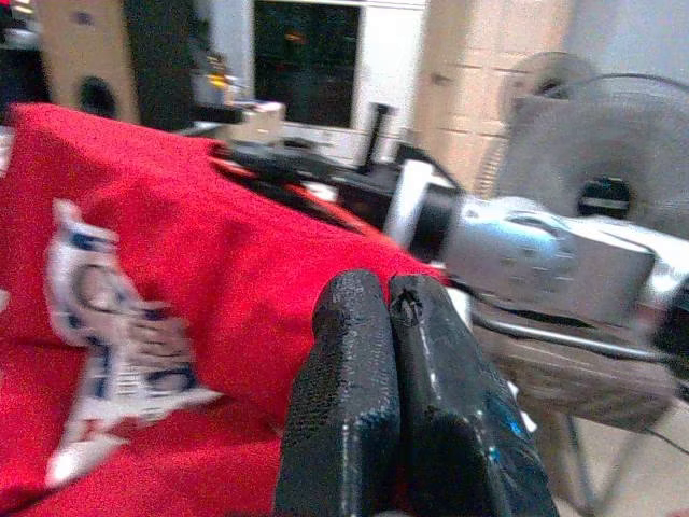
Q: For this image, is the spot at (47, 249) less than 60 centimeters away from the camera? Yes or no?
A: Yes.
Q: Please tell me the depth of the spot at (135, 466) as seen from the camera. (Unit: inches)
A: 9 inches.
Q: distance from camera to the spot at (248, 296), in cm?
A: 16 centimeters.
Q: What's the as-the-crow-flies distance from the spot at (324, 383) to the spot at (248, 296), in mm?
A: 105 millimeters.
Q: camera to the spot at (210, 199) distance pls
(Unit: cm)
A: 20 centimeters.
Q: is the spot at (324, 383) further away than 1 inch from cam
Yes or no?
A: Yes.
